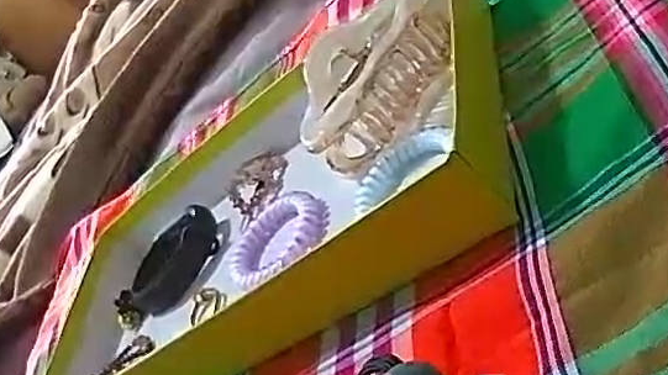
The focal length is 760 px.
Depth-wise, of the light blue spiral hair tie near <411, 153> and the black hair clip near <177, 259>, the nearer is the light blue spiral hair tie.
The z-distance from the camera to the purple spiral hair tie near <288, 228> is 341 millimetres.
